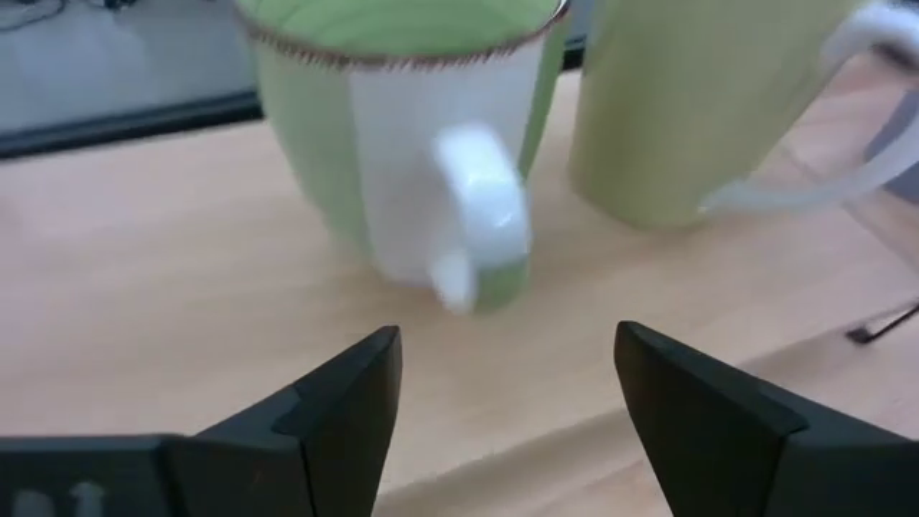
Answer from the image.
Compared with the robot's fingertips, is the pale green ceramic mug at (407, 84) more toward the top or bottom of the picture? top
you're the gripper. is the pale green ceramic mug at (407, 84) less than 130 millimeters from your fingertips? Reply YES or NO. YES
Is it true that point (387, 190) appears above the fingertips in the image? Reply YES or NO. YES
